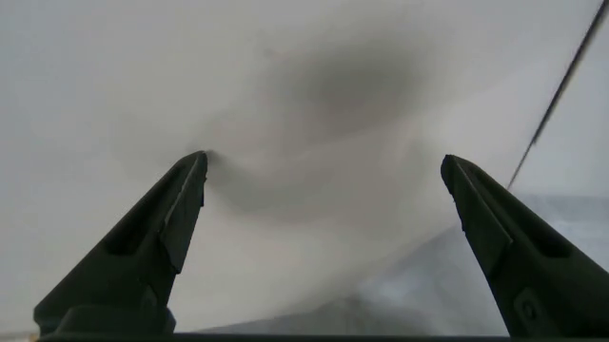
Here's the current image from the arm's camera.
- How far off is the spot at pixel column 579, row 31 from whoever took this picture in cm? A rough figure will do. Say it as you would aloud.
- twenty centimetres
